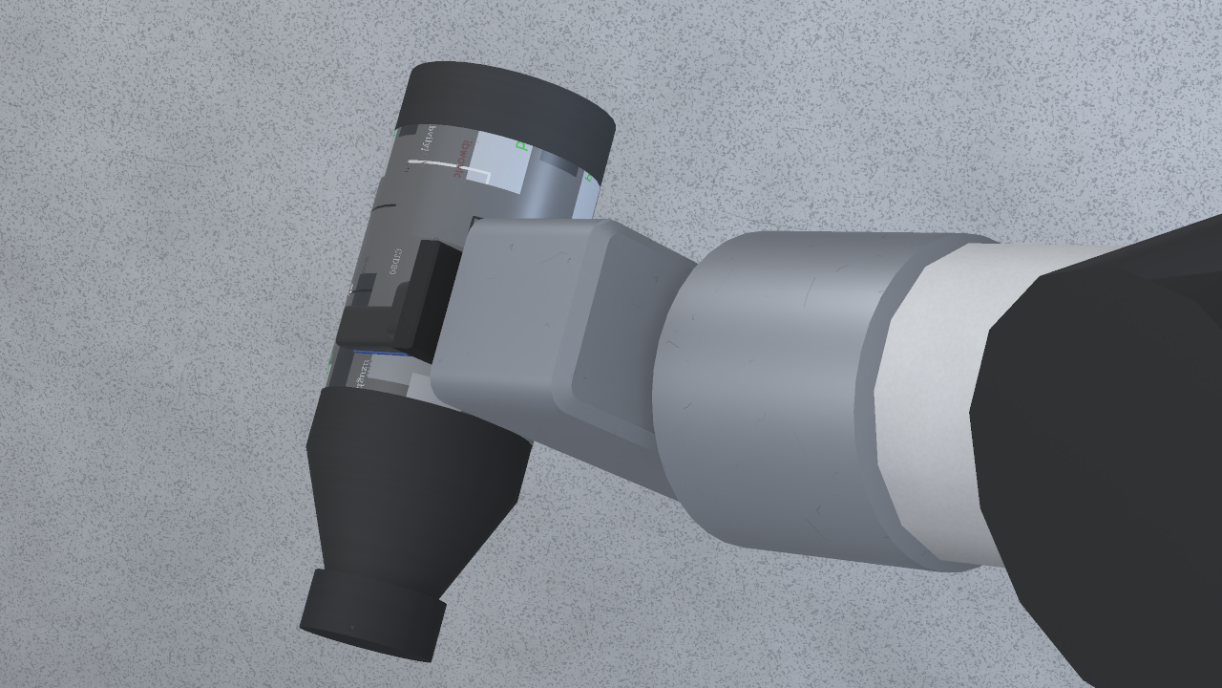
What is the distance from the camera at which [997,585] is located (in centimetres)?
113.6

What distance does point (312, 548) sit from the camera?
124.2 cm

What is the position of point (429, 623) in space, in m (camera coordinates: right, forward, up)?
(-0.039, 0.580, -0.061)

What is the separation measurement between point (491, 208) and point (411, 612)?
0.089 m

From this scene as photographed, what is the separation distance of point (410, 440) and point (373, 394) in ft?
0.044

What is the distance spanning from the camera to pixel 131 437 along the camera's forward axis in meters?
1.248

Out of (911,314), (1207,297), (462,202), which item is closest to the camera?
(1207,297)

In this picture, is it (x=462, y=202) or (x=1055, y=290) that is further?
(x=462, y=202)

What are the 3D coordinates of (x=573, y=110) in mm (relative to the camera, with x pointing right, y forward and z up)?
(-8, 591, 52)

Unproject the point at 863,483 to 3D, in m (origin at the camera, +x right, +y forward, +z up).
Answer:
(0.045, 0.475, -0.025)

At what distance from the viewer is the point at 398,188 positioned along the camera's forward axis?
59.0 centimetres

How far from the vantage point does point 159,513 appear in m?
1.261

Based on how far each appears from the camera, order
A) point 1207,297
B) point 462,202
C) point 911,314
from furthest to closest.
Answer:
point 462,202 → point 911,314 → point 1207,297

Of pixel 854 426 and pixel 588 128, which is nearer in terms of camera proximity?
pixel 854 426

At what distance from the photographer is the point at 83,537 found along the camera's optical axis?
50.45 inches

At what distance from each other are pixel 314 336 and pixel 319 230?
2.06 inches

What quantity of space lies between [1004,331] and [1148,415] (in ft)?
0.107

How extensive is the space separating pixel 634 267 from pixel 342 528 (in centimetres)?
10.9

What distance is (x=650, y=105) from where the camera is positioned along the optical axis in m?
1.094

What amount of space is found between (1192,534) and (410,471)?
0.677 ft

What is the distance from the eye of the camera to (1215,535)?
1.341 feet

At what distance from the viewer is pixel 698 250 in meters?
1.115
